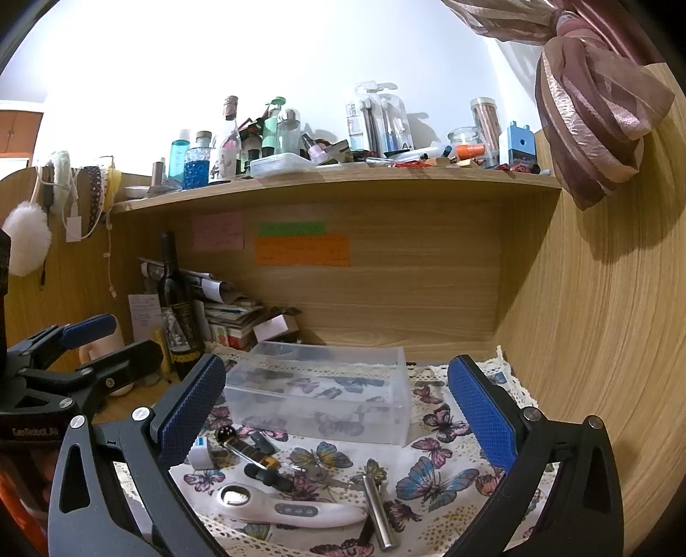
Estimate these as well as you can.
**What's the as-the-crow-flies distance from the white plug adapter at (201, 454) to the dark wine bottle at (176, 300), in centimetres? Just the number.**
27.6

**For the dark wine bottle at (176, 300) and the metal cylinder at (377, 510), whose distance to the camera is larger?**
dark wine bottle

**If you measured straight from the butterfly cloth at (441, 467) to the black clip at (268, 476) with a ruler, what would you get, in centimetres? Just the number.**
20.5

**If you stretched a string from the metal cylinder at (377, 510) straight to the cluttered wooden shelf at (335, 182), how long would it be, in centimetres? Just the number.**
36.9

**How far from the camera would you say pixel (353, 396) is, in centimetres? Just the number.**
41.5

